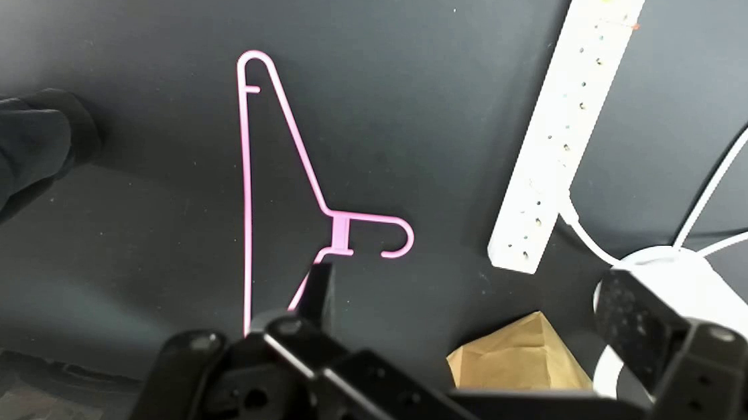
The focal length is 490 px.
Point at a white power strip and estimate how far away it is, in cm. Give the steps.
Location: (598, 26)
Endpoints: (534, 112), (591, 132)
Apparent size = sqrt((591 - 534)^2 + (132 - 112)^2) = 60 px
Actual size ≈ 5.9 cm
Depth = focal length * actual size / apparent size = 490 * 5.9 / 60 = 48.2 cm
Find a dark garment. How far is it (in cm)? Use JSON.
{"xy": [17, 140], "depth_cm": 36.3}
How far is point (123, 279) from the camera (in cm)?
63.6
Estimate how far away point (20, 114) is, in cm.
37.5
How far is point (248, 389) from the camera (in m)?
0.112
